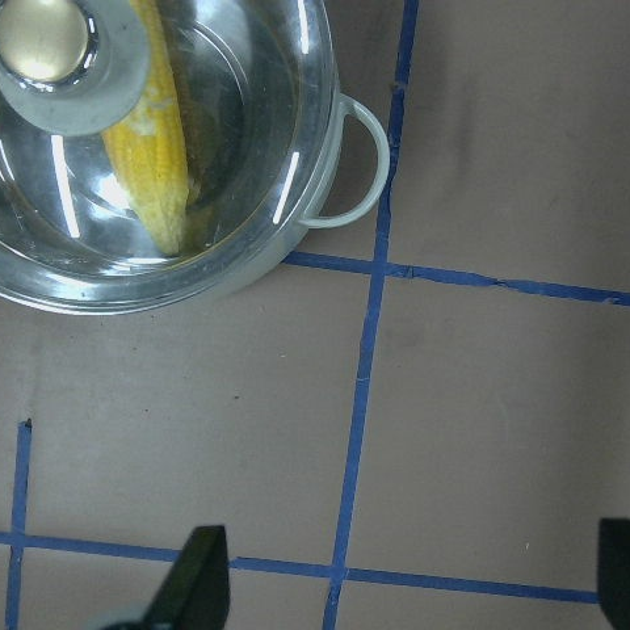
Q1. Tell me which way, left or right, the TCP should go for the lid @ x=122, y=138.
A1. Easy: left.

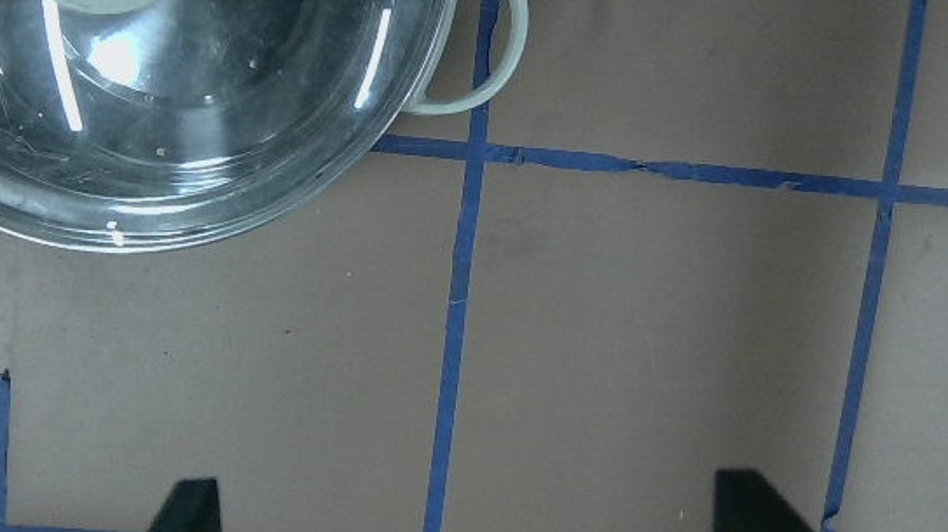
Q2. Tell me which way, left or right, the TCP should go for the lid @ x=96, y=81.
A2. Easy: left.

